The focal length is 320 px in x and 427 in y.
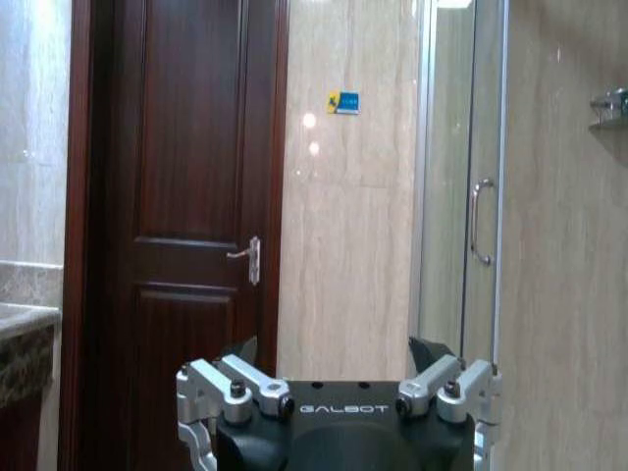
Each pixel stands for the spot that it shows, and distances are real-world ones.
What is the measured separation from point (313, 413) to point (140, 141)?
1.423 meters

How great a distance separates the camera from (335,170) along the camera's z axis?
1218mm

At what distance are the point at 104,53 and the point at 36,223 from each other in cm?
55.2

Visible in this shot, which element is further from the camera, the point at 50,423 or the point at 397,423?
the point at 50,423

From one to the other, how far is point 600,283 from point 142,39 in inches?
77.12

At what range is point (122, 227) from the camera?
1.295 metres

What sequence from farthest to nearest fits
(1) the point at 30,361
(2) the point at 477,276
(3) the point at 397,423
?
(1) the point at 30,361 > (2) the point at 477,276 > (3) the point at 397,423

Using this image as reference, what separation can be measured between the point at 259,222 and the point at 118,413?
82.1 cm

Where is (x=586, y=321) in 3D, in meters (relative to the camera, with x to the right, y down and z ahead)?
(1.035, 0.238, 1.230)

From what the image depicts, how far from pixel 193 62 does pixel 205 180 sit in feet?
1.206

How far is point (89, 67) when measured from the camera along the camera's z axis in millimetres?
1191

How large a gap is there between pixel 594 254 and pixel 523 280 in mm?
278

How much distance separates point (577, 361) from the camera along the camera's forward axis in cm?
122.7

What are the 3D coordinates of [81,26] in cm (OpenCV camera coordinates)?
(-88.3, -59.3, 118.6)

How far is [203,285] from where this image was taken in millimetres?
1300

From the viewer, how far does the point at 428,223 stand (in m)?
1.199

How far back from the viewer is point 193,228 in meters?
1.302

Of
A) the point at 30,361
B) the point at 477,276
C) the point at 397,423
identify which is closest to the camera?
the point at 397,423

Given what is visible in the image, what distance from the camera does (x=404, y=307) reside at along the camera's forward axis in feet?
3.971

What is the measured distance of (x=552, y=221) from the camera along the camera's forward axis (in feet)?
4.069

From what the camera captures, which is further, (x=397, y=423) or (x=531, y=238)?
(x=531, y=238)

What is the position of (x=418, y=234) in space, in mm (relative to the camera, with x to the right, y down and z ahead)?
(374, -15, 1194)
